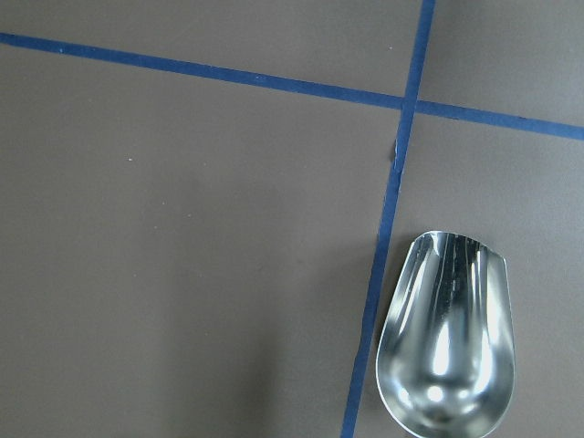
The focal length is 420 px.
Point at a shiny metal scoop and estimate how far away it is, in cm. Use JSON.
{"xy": [444, 364], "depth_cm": 32.0}
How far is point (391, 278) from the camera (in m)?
0.337
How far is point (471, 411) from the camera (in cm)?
31.7
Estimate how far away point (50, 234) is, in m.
0.350
